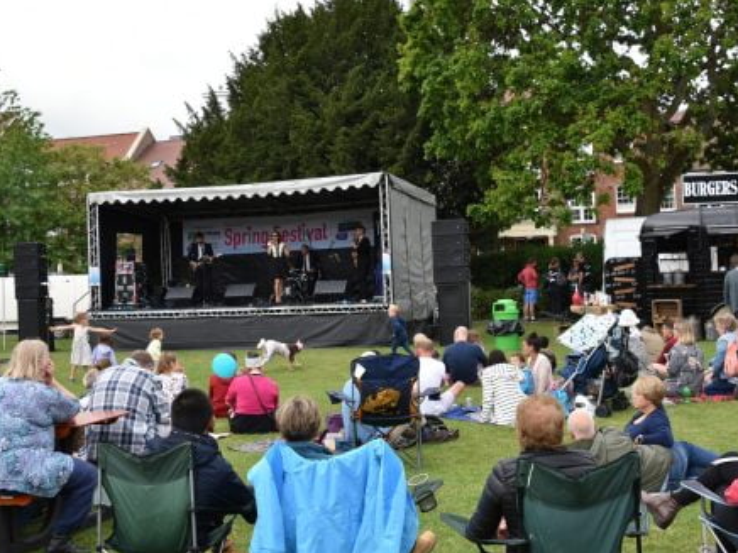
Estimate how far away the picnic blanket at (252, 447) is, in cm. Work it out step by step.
Edges: (228, 445), (278, 439)
True size ≈ 40.3 cm
Size in the image = sqrt((278 - 228)^2 + (445 - 439)^2) = 50 px
Focal length ≈ 980 px
Distance = focal length * true size / size in the image = 980 * 40.3 / 50 = 789.9 cm
